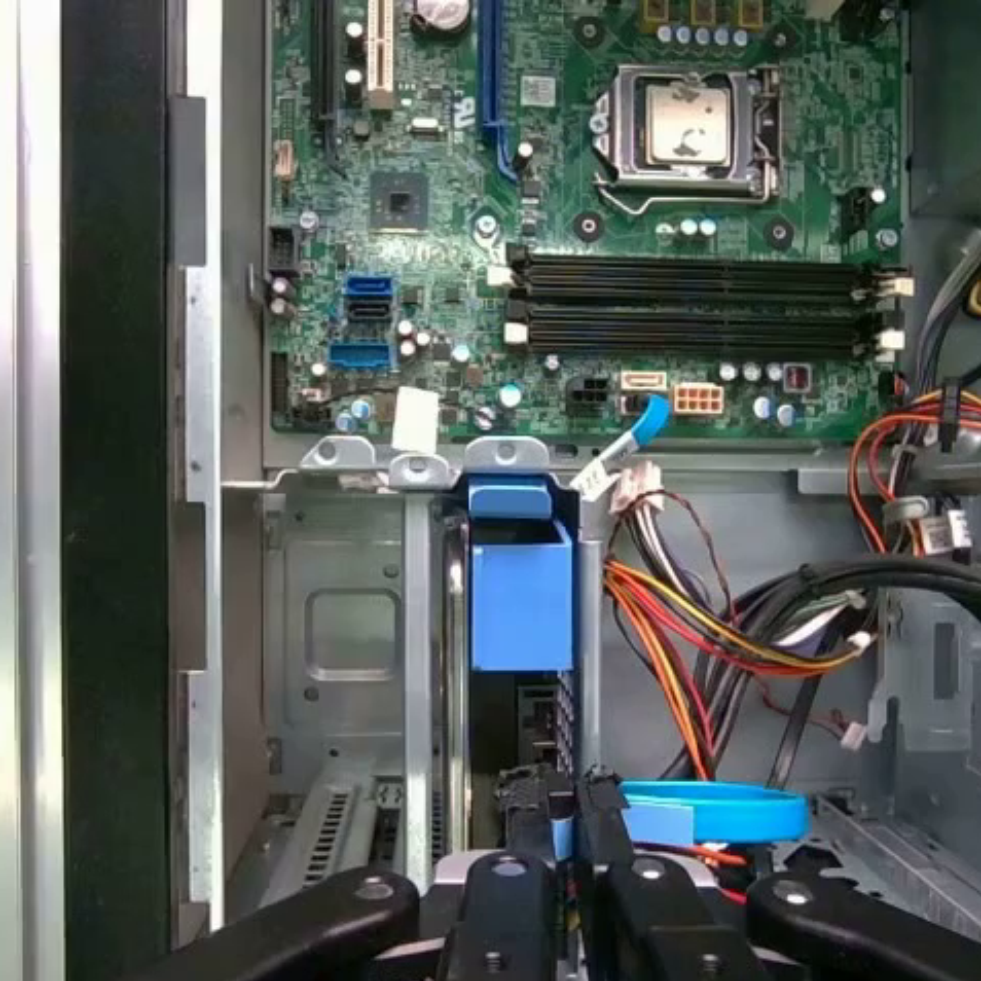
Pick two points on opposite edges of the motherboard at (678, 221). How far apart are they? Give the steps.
Actual span ≈ 24.9 cm
Endpoints: (268, 221), (901, 221)
Span in pixels = 901 - 268 = 633 px
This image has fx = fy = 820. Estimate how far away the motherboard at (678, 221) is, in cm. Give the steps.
Distance = focal length × actual span / span in pixels = 820 × 24.9 / 633 = 32.3 cm
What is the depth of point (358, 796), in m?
0.302
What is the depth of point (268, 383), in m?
0.306
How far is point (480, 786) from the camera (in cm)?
17.5
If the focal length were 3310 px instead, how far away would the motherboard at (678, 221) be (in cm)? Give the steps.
Distance = focal length × actual span / span in pixels = 3310 × 24.9 / 633 = 130.2 cm
